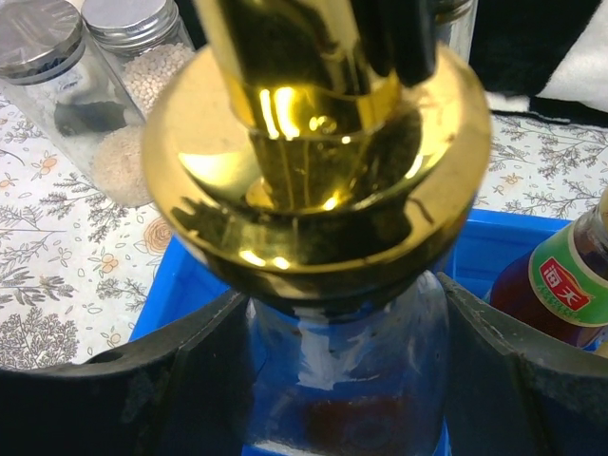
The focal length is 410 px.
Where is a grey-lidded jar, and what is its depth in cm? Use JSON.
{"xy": [27, 43], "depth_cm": 23.9}
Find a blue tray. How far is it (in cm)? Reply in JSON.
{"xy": [500, 235], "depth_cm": 25.1}
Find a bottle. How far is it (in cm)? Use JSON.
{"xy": [567, 289], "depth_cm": 15.7}
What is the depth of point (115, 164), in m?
0.321
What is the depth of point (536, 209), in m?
0.348
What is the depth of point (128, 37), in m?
0.256
